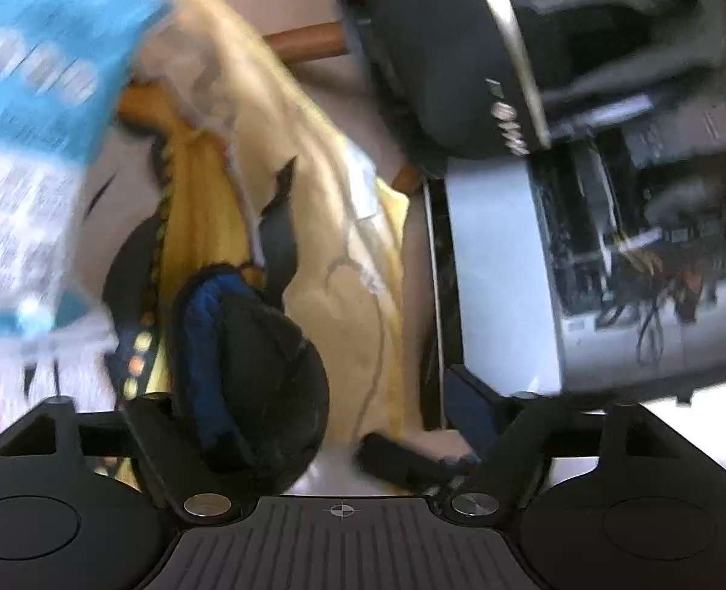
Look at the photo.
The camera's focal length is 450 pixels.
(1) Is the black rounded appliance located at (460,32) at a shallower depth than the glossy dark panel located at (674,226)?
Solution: Yes.
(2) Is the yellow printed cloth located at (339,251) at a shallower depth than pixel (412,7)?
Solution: No.
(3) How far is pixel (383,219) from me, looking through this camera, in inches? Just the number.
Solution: 13.8
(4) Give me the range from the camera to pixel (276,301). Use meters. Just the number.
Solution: 0.220
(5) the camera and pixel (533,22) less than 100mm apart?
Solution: No.
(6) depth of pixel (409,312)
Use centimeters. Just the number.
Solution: 37.9
